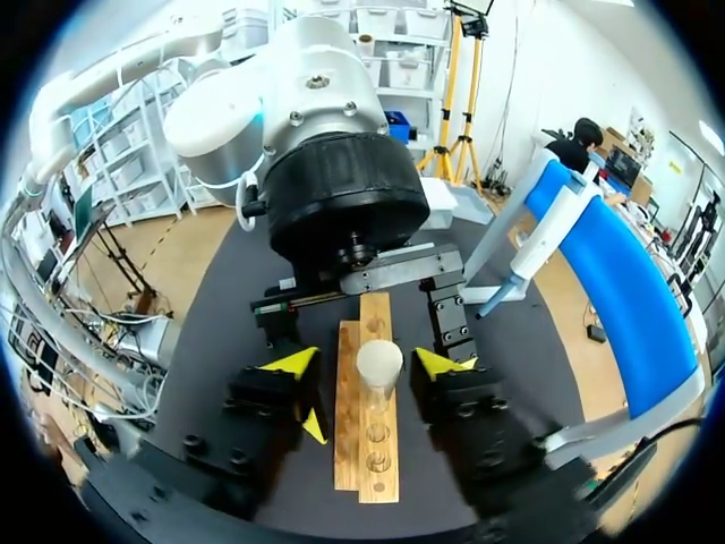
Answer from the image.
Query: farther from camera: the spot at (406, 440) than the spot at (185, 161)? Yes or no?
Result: Yes
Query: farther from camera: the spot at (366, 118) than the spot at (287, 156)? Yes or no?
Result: Yes
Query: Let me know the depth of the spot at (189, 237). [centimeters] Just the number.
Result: 172.0
